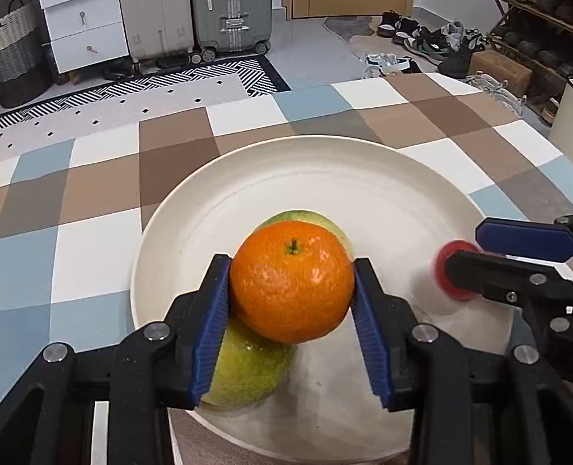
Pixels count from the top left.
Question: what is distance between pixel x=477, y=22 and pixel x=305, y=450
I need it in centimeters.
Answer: 217 centimeters

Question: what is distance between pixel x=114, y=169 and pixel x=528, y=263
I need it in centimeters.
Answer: 28 centimeters

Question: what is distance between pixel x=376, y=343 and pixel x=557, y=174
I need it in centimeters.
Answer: 29 centimeters

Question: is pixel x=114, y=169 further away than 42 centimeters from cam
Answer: no

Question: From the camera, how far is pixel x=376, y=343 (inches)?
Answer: 3 inches

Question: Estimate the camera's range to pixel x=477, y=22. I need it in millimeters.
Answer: 1508 millimeters

